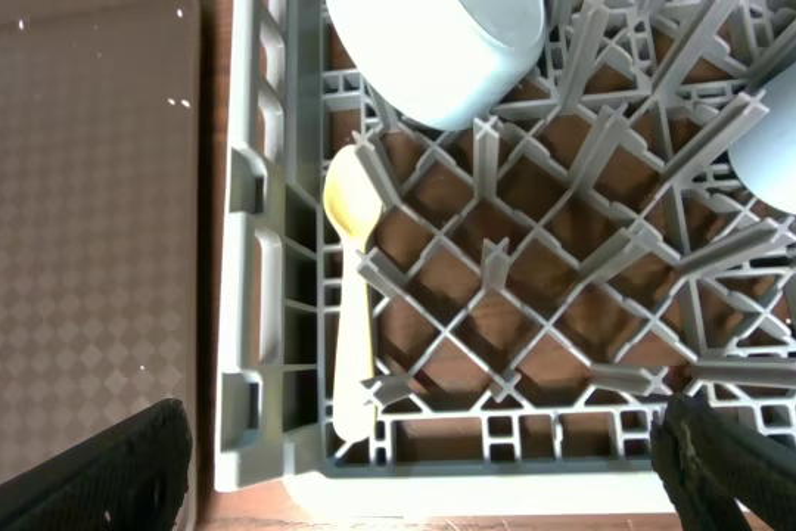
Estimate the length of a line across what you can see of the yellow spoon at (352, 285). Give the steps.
True size ~ 16.0 cm
Edge pixels: (352, 146), (352, 441)
Apparent size = 441 - 146 = 295 px
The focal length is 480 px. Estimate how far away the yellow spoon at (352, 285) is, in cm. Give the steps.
Distance = focal length * true size / apparent size = 480 * 16.0 / 295 = 26.0 cm
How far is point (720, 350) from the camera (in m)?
0.243
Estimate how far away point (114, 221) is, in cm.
31.8
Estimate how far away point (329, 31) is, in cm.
32.3
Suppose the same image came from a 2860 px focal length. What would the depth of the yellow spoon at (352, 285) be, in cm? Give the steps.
Distance = focal length * true size / apparent size = 2860 * 16.0 / 295 = 155.1 cm
